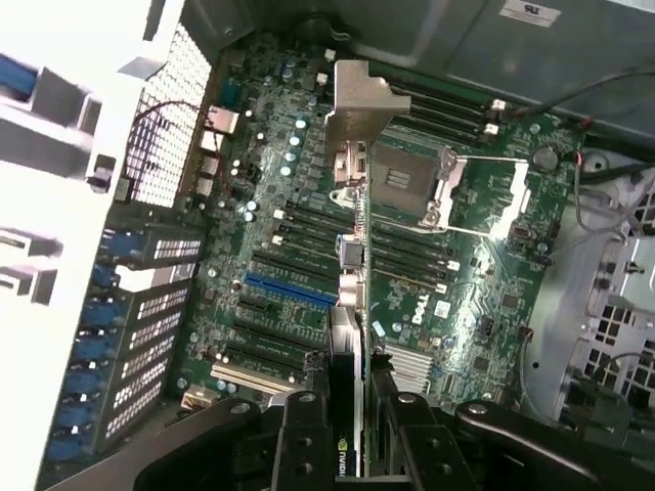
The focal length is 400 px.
Q: Is the green motherboard @ [288, 235] nearer than 30 inches to the camera or not? Reply YES or NO.
A: YES
Q: Distance of the point at [505, 95] relative to the green motherboard @ [288, 235], in inches? No need to be exact.
A: 8 inches
Q: So how far away from us is the processor socket @ [408, 183] in this picture, in inches? No need to be exact.
A: 13 inches
Q: Camera-to-point at [505, 95] range, in inches? No need to be exact.
A: 13 inches
Q: The point at [558, 475] — depth, in inches? No need to be exact.
A: 3 inches
Q: What depth does the camera see the point at [16, 368] at, in inches? No need to be exact.
A: 14 inches
Q: How much distance lies between the point at [558, 475] and the processor socket @ [408, 183], point to point, in inches? No need to be exact.
A: 11 inches
